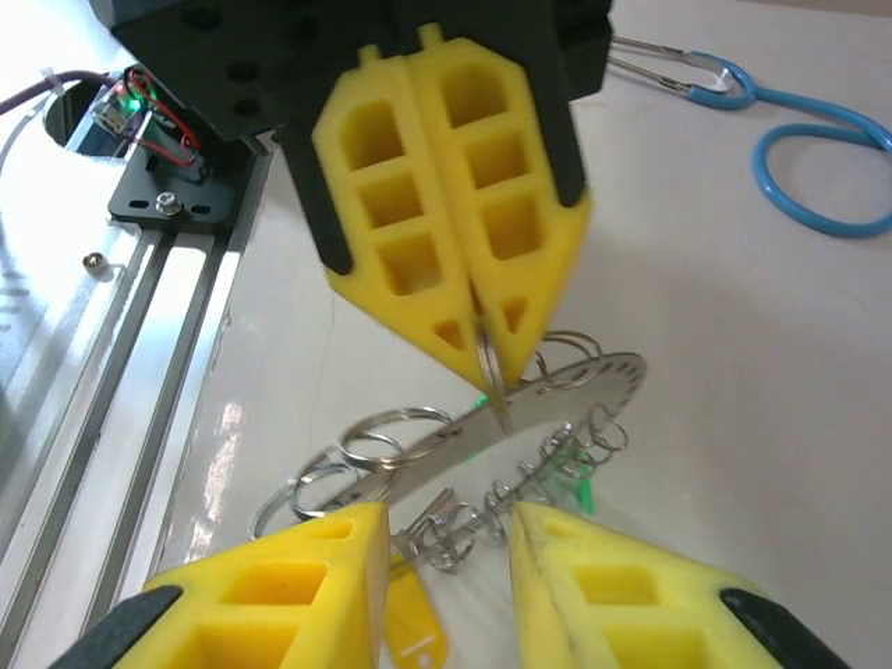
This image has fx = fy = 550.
If the green-headed key @ [583, 485] were pushed to the left in the image, would it end up nearer the photo's centre?
Answer: yes
The green-headed key @ [583, 485] is not as close as the yellow-headed key @ [411, 620] to which side edge of the photo, left or right?
Answer: left
